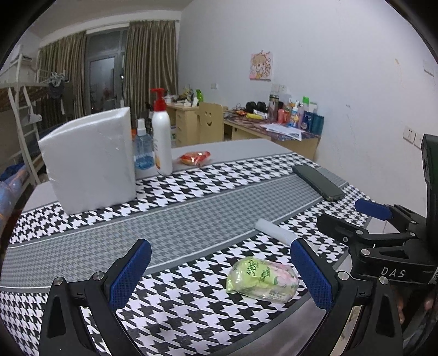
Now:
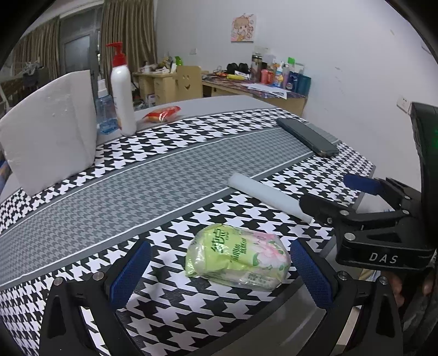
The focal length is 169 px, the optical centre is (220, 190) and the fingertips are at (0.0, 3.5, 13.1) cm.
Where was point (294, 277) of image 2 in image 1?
[301, 295]
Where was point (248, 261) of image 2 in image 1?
[271, 281]
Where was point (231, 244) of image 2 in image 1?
[260, 270]
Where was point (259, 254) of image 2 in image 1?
[278, 277]
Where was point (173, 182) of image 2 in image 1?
[212, 223]
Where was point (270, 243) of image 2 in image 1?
[285, 270]
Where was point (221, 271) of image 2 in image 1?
[252, 288]
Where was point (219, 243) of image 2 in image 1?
[252, 269]
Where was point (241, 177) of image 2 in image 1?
[264, 221]
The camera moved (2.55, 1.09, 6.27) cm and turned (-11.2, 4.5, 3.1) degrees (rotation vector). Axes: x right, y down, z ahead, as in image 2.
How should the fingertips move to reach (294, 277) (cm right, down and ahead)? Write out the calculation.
Same point in image 1: (301, 295)
Lens distortion: too large to triangulate
Depth ≈ 12.6 cm
Right of the camera ≈ 6.7 cm
Down from the camera ≈ 7.8 cm
From the fingertips = (right, down, depth) - fingertips = (6.7, 7.8, 12.6) - (0.0, 3.5, 13.1) = (6.7, 4.3, -0.5) cm
If I closed now, would that point be between the fingertips? no
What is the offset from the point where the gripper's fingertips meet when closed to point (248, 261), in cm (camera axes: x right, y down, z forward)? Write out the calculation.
Same point in image 1: (271, 281)
Lens distortion: too large to triangulate
Depth ≈ 11.3 cm
Right of the camera ≈ 2.1 cm
Down from the camera ≈ 5.1 cm
From the fingertips = (right, down, depth) - fingertips = (2.1, 5.1, 11.3) - (0.0, 3.5, 13.1) = (2.1, 1.6, -1.8) cm
If I closed now, would that point be between the fingertips? maybe
